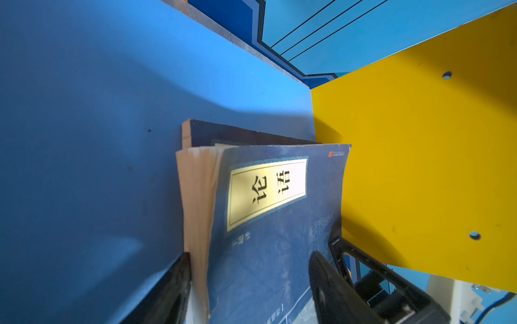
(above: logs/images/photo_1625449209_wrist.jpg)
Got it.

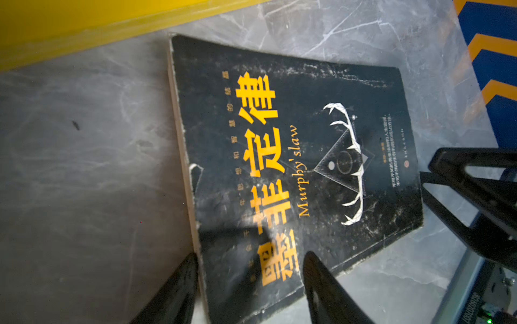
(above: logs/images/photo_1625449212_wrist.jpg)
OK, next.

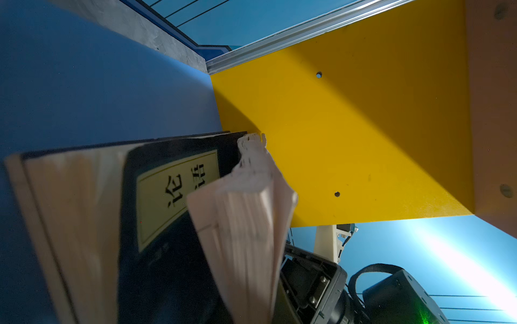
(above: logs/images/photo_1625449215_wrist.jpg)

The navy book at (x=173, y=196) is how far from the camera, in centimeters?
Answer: About 10.0 cm.
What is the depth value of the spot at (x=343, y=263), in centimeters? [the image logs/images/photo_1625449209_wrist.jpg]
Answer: About 18.8 cm.
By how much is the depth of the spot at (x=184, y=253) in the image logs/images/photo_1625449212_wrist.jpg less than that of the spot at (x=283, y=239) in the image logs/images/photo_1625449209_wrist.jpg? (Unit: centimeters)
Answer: 2.8 cm.
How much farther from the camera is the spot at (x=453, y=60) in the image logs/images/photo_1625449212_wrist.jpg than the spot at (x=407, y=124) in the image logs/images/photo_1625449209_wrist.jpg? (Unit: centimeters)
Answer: 9.5 cm.
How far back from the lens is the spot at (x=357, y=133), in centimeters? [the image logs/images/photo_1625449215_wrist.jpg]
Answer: About 19.8 cm.
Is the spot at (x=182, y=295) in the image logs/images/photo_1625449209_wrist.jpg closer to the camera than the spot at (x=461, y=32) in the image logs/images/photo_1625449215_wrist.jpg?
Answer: Yes.
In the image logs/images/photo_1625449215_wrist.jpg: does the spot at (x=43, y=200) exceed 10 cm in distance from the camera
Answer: No.
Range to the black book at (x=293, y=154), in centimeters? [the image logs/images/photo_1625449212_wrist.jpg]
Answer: About 11.8 cm.
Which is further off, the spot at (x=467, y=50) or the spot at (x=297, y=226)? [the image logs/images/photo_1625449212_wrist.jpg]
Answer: The spot at (x=467, y=50).
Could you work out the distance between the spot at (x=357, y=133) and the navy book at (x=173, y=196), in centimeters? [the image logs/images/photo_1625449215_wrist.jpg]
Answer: About 19.1 cm.
